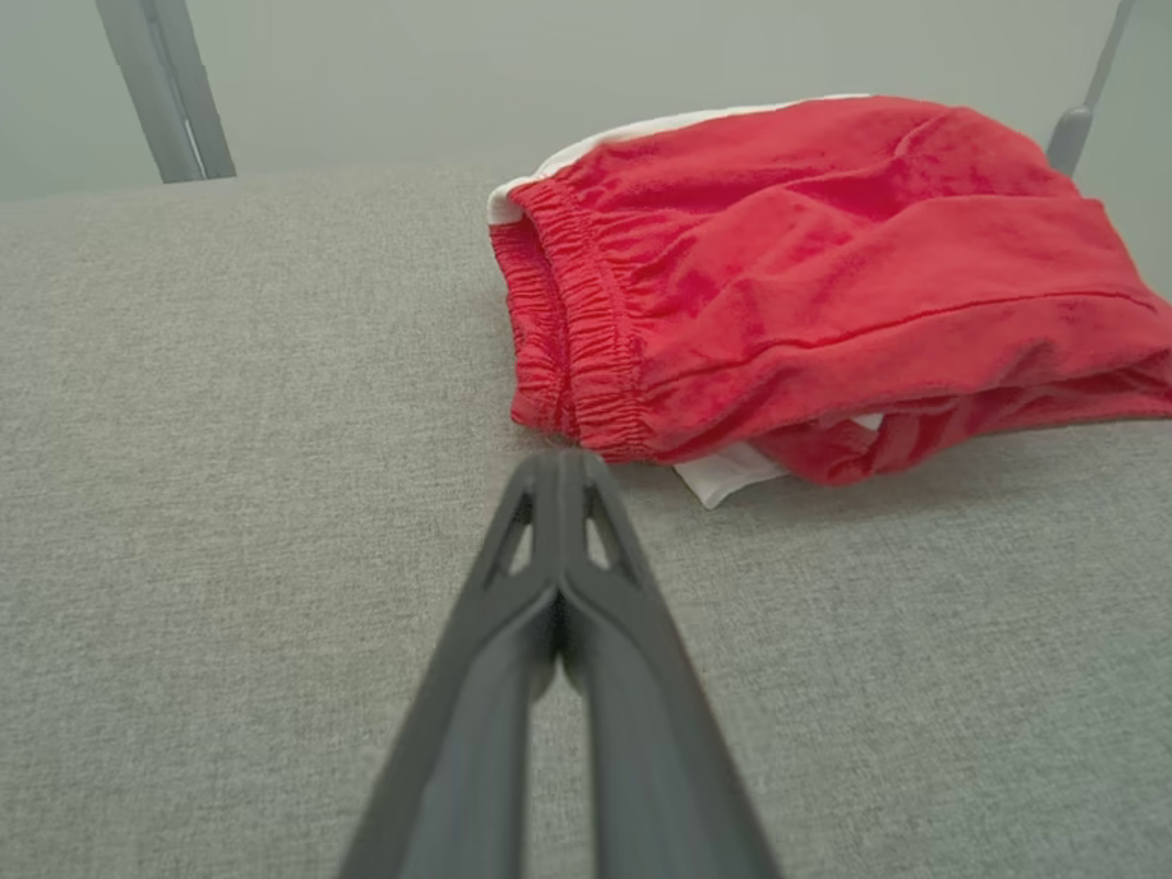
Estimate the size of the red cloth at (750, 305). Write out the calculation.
Actual size ≈ 17.1 cm
Edges: (517, 350), (1118, 236)
Size in the image = sqrt((1118 - 517)^2 + (350 - 236)^2) = 612 px
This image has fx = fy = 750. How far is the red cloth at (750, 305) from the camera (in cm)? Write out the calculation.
Distance from the camera = focal length * actual size / size in the image = 750 * 17.1 / 612 = 21.0 cm
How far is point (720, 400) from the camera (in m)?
0.194
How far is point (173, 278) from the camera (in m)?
0.331
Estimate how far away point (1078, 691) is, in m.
0.175
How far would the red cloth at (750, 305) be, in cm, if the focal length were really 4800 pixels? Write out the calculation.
Distance from the camera = focal length * actual size / size in the image = 4800 * 17.1 / 612 = 134.1 cm
